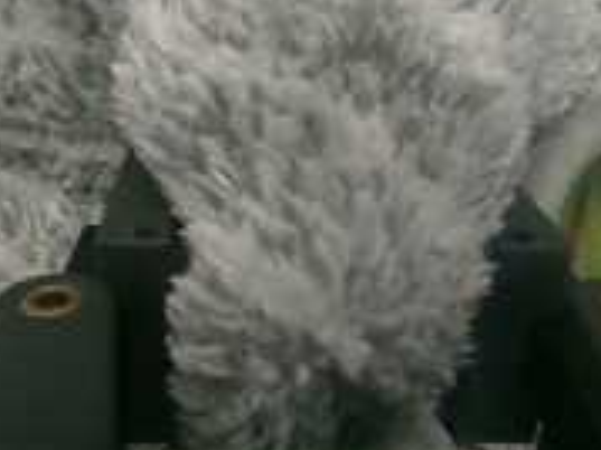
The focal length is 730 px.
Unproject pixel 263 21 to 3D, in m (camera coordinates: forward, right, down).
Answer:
(0.076, -0.004, -0.021)

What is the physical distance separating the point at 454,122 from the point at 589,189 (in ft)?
0.184

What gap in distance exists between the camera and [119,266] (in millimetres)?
76

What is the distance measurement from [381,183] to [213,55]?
0.022 meters

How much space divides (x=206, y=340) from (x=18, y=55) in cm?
5.3

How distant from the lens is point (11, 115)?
102 millimetres

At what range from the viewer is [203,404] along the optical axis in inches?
3.01

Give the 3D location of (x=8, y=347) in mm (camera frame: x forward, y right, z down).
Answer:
(66, -27, 11)

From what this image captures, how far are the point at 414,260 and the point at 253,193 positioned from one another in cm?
1.8

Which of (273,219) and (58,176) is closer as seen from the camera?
(273,219)

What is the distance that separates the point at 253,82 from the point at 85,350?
1.23 inches

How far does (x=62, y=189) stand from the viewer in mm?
104

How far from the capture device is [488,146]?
3.04 inches

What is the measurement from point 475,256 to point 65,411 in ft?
0.142

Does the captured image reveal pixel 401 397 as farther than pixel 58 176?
No

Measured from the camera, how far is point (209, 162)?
75 mm

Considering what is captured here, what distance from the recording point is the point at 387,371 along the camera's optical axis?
0.076 m

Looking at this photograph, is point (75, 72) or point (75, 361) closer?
point (75, 361)

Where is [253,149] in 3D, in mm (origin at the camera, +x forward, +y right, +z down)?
(74, -5, -8)

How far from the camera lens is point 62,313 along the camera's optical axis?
7.2 centimetres

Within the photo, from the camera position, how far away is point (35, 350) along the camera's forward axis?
0.066 meters
